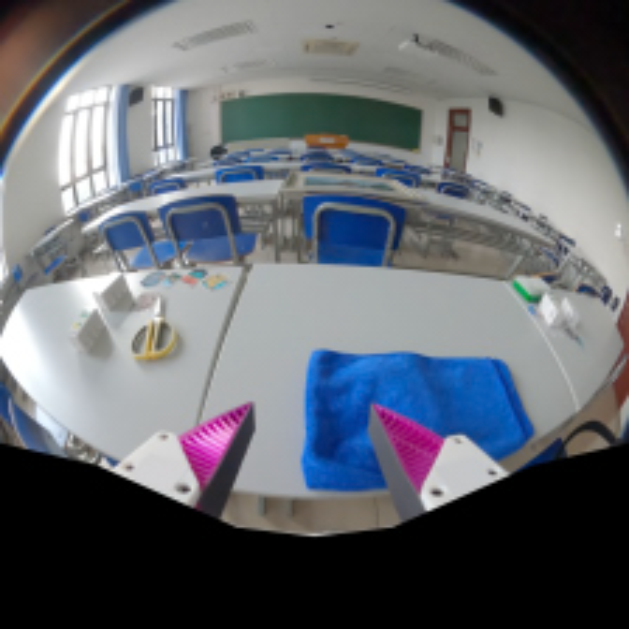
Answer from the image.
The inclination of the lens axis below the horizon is 42°.
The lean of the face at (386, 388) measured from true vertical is 79°.
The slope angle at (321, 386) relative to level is 16°.
